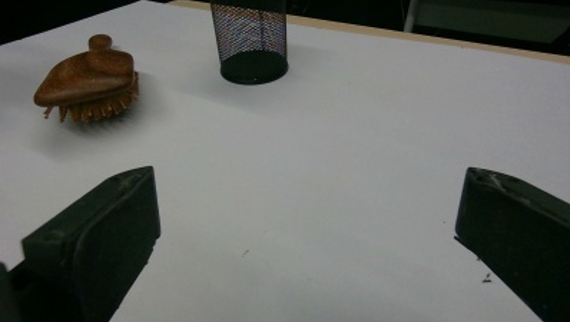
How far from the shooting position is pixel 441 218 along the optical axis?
0.210m

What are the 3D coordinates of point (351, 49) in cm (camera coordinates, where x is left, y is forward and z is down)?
(-8.9, 41.3, -14.9)

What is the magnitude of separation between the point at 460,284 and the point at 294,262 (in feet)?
0.309

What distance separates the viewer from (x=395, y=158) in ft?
0.835

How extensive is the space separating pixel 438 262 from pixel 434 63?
276mm

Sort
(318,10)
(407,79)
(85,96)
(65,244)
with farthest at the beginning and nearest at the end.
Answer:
(318,10), (407,79), (85,96), (65,244)

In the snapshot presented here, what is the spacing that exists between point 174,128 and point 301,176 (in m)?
0.136

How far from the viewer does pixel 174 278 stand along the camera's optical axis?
18.2cm

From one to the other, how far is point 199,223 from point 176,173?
0.057 meters

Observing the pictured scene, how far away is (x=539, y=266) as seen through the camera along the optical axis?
6.8cm

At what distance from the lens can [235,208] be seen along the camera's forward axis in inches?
8.67

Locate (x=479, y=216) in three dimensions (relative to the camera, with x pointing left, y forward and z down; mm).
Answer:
(-50, 81, 14)

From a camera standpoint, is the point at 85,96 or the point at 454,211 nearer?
the point at 454,211

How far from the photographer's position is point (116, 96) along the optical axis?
11.16 inches

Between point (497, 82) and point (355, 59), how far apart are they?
0.516ft

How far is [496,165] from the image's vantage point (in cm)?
24.6

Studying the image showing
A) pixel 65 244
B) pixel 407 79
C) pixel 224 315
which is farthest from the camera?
pixel 407 79

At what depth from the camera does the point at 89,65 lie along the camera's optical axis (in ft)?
0.960

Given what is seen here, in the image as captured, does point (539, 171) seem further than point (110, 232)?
Yes

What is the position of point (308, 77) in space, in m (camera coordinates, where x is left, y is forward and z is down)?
(-0.027, 0.359, -0.096)

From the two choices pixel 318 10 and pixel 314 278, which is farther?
pixel 318 10

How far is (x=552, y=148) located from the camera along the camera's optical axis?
0.850 ft

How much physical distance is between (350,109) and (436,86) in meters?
0.106
